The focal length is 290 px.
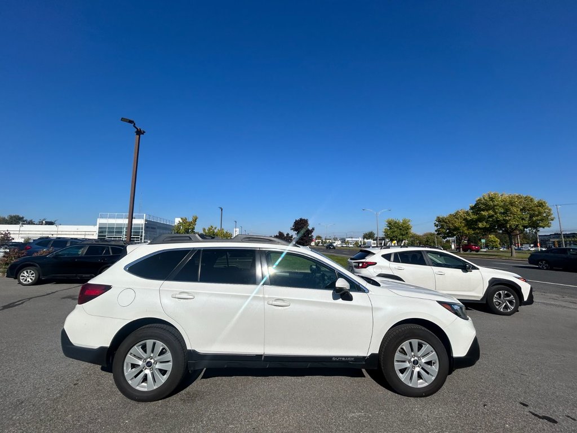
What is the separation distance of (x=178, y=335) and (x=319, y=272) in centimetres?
178

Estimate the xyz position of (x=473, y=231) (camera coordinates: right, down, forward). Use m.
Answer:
(26.63, 2.15, 42.28)

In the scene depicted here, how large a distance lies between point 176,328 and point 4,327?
4735 mm

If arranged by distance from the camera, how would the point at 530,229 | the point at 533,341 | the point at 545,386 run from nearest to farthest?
the point at 545,386 → the point at 533,341 → the point at 530,229

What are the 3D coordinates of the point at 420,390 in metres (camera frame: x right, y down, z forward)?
(1.44, 1.89, 3.19)

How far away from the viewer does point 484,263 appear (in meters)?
24.6

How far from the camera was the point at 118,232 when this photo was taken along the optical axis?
43344 millimetres

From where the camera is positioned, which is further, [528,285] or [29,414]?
[528,285]

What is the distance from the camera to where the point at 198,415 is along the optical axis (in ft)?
9.24

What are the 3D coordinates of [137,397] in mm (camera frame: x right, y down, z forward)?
(-1564, 1874, 3041)

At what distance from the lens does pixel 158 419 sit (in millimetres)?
2762

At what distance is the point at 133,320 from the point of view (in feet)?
10.4

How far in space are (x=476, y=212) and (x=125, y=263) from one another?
4413cm

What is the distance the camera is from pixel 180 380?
312 centimetres

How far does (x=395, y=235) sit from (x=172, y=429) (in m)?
54.0

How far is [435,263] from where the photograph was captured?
757 cm

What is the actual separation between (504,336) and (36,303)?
1052 cm

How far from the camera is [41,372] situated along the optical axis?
3.66m

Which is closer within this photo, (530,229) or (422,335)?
(422,335)

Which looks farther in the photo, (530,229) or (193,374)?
(530,229)

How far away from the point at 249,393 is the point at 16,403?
2.35m

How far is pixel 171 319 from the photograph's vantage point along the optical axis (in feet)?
10.4

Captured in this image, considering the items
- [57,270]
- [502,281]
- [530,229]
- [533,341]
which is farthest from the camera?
[530,229]
